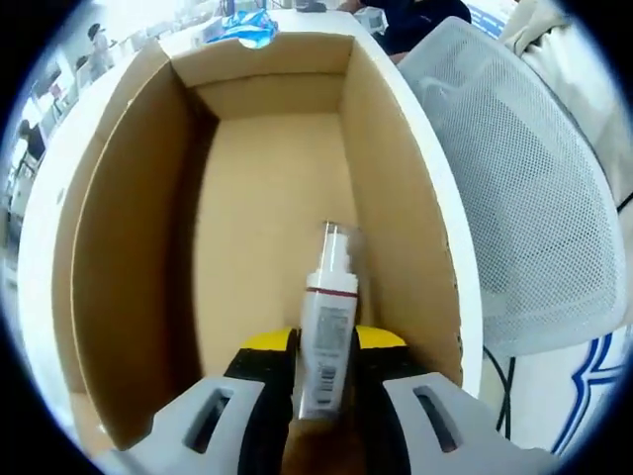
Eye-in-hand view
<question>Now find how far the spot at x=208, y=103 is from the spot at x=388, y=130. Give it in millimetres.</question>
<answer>about 168 millimetres</answer>
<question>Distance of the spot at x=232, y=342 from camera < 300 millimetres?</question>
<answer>yes</answer>
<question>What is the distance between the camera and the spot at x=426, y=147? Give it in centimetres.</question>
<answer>about 7 centimetres</answer>
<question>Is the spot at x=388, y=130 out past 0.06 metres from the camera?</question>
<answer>yes</answer>
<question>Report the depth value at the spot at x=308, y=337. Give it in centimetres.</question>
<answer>about 10 centimetres</answer>
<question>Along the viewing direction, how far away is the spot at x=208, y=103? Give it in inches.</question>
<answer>about 6 inches</answer>
